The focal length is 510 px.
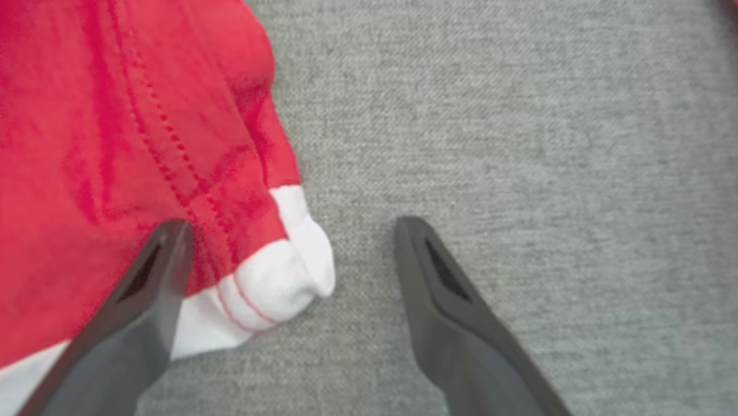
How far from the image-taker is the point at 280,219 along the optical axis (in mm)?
97

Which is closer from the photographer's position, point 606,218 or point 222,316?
point 222,316

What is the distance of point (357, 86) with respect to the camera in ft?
0.37

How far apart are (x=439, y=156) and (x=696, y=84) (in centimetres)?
6.3

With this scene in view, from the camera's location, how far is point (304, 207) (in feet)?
0.33

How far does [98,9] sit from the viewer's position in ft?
0.32

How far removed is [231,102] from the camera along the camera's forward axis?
0.318 feet

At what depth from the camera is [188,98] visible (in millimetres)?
95

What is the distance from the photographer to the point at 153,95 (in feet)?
0.31

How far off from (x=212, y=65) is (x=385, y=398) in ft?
0.23

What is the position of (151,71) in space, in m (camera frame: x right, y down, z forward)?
(-0.043, -0.027, 0.094)

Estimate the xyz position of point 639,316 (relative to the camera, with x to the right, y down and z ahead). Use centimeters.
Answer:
(5.2, 2.1, 11.1)

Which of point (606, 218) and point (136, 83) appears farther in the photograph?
point (606, 218)

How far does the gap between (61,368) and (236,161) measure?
49 mm

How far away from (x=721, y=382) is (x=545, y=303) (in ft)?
0.12

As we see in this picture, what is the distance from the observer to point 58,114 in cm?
9.4

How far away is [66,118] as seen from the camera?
0.310 ft

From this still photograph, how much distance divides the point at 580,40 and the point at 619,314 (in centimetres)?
6.1

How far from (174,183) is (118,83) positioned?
0.02m

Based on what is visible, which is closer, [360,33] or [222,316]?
[222,316]

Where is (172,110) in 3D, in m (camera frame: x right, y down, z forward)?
(-0.038, -0.019, 0.094)
